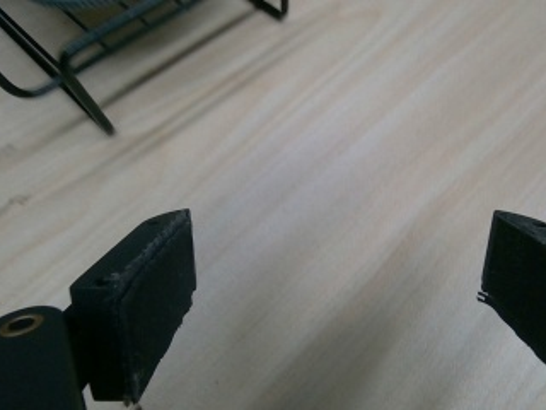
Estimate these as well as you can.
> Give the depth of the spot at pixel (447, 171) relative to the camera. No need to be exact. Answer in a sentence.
The spot at pixel (447, 171) appears at a camera distance of 15 cm.
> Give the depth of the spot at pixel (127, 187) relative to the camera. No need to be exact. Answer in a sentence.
The spot at pixel (127, 187) appears at a camera distance of 16 cm.
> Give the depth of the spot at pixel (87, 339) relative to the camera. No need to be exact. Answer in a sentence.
The spot at pixel (87, 339) appears at a camera distance of 7 cm.
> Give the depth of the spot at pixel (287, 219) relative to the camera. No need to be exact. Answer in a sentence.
The spot at pixel (287, 219) appears at a camera distance of 15 cm.
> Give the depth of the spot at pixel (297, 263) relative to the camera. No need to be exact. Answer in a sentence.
The spot at pixel (297, 263) appears at a camera distance of 14 cm.
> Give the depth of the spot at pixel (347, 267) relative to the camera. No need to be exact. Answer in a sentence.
The spot at pixel (347, 267) appears at a camera distance of 14 cm.
